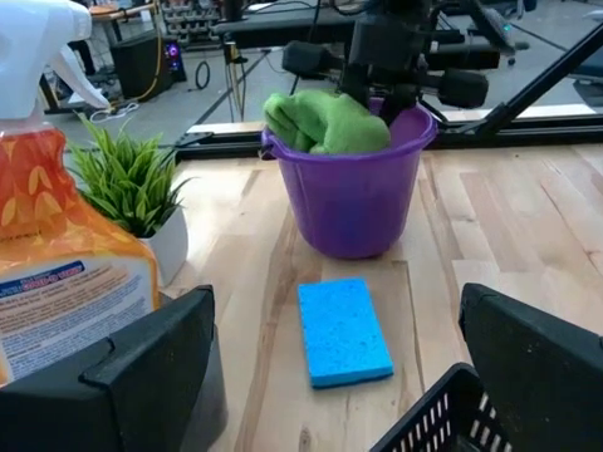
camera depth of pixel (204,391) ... 9.9 in
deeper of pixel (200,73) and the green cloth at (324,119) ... pixel (200,73)
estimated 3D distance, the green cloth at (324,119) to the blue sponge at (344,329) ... 7.2 in
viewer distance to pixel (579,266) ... 15.2 in
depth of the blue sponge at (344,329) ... 13.0 in
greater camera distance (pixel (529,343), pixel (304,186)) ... pixel (304,186)
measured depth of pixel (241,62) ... 47.8 in
